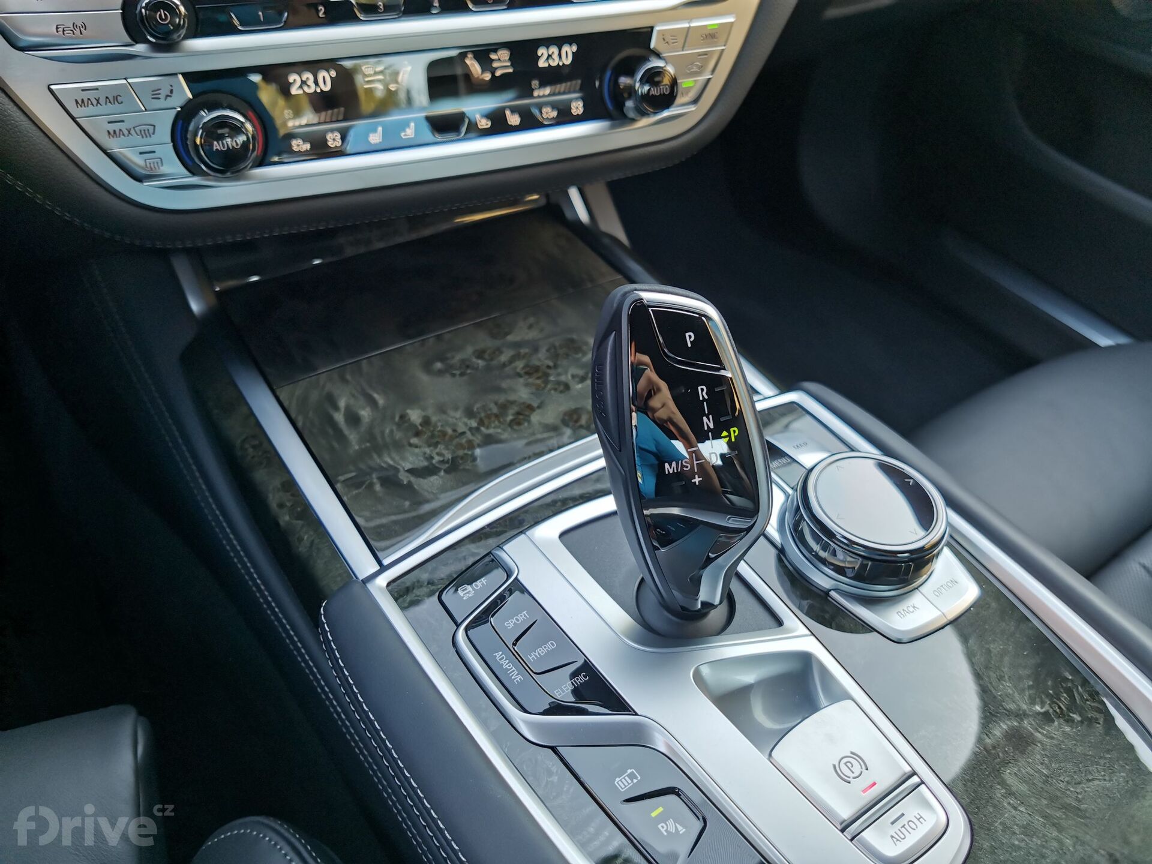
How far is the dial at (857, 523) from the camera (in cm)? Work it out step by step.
Opposite edges: (785, 523), (947, 523)
True size ≈ 5.9 cm
Size in the image = 947 - 785 = 162 px
Focal length ≈ 870 px
Distance = focal length * true size / size in the image = 870 * 5.9 / 162 = 31.7 cm
